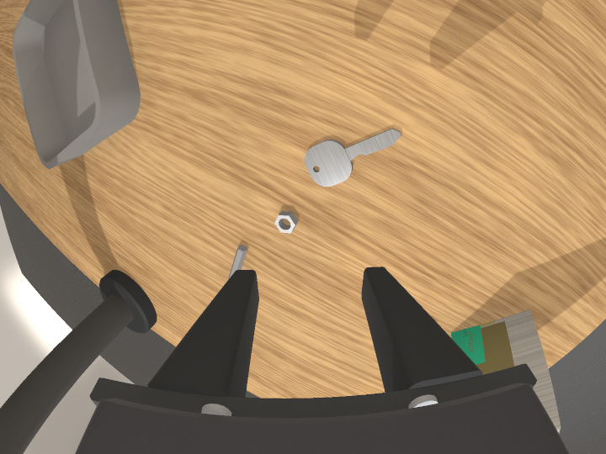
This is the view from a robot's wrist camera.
The tray located at <66, 77> is how far from the camera?
a) 52.0 cm b) 32.9 cm c) 13.2 cm d) 20.8 cm
d) 20.8 cm
The point at <498, 244> is how far from the camera?
a) 16.0 cm b) 34.2 cm c) 7.5 cm
a) 16.0 cm
The key located at <342, 156> is how far from the camera?
a) 23.7 cm b) 33.8 cm c) 16.7 cm d) 11.7 cm
c) 16.7 cm
The nut located at <283, 225> is how far from the camera?
a) 20.2 cm b) 12.7 cm
a) 20.2 cm
The point at <592, 99> is how far from the camera?
a) 4.8 cm b) 10.1 cm
b) 10.1 cm
The point at <276, 163> is how far from the camera?
a) 36.0 cm b) 18.6 cm
b) 18.6 cm
Tell me if the point at <591, 312> is farther away than the point at <82, 363>.
a) No b) Yes
a) No
